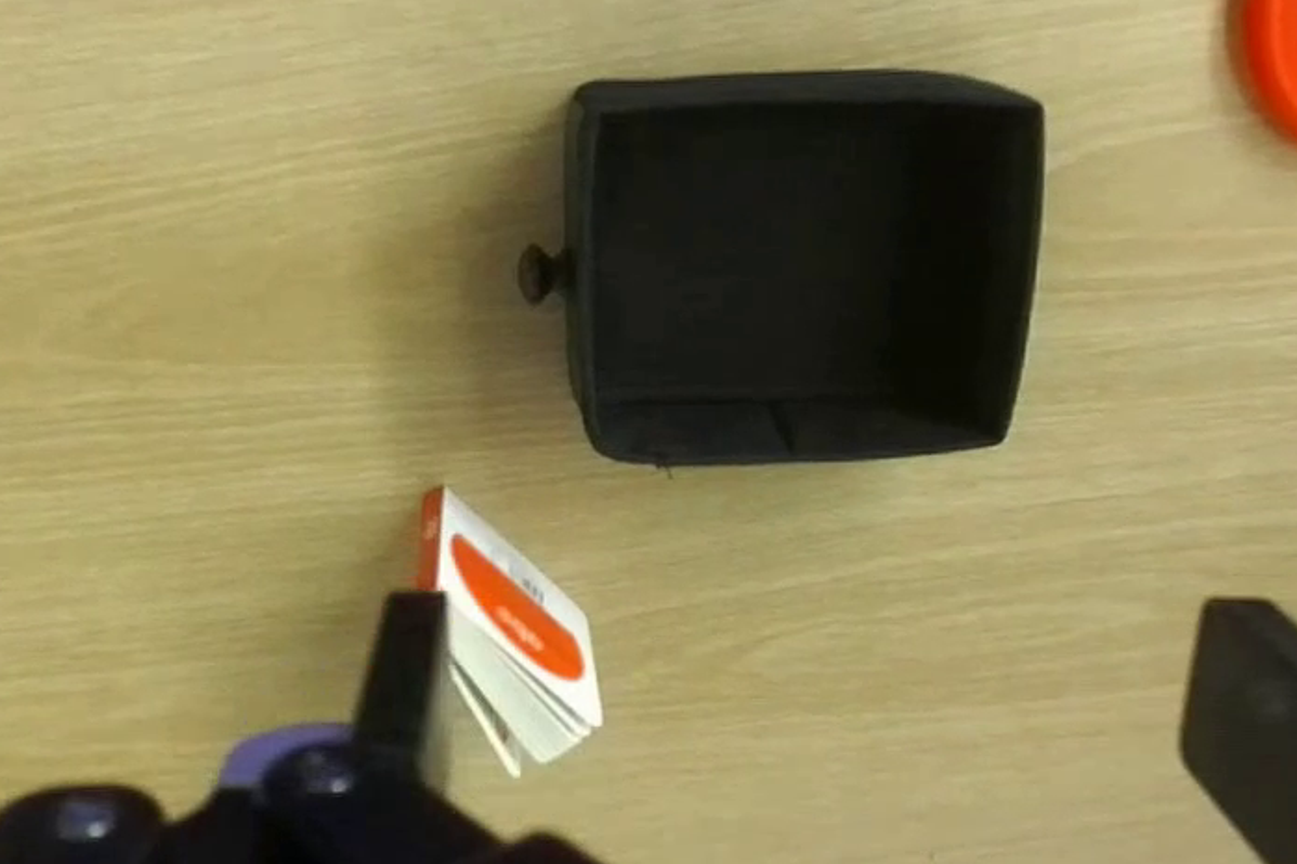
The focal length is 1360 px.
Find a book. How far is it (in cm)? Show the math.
Location: (523, 623)
Edges: (455, 493), (564, 754)
Size in the image = √((564 − 455)² + (754 − 493)²) = 283 px
Real size ≈ 12.2 cm
Depth = focal length × real size / size in the image = 1360 × 12.2 / 283 = 58.6 cm
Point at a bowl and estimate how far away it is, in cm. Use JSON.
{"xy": [807, 437], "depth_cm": 53.6}
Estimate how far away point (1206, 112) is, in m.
0.549
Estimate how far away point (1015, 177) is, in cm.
50.1
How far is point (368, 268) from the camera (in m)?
0.556
